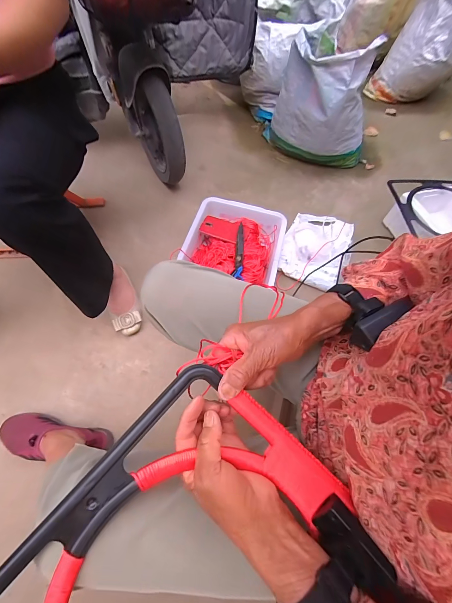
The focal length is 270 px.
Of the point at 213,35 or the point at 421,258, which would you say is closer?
the point at 421,258

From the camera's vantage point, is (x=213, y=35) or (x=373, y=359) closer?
(x=373, y=359)

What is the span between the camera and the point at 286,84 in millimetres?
1081

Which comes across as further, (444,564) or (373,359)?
(373,359)

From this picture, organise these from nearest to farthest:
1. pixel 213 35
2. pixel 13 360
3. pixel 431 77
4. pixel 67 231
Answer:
1. pixel 67 231
2. pixel 13 360
3. pixel 213 35
4. pixel 431 77

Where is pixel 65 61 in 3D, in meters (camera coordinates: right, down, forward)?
(-0.572, -0.855, 0.945)

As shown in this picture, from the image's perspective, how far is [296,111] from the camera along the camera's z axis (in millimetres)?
1039

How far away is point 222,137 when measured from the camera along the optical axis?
126.2 cm

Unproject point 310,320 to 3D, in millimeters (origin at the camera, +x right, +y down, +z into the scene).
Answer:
(95, 21, 299)

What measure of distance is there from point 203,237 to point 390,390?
2.593ft

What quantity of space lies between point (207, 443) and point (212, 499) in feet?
0.144

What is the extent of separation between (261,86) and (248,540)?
1.623m

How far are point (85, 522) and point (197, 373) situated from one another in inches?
6.37

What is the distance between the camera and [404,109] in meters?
1.453

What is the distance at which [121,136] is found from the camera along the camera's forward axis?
120.1cm

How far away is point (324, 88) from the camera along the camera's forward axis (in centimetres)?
93.2

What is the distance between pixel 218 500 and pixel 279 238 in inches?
31.29

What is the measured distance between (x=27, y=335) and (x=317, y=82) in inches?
49.35

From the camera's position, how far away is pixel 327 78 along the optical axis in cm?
90.6

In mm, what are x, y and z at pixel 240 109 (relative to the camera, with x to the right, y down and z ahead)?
(78, -1023, 1414)

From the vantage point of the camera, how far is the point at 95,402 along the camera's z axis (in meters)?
0.689

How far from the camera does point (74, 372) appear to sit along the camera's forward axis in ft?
2.371

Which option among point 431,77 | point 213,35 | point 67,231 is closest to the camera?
point 67,231
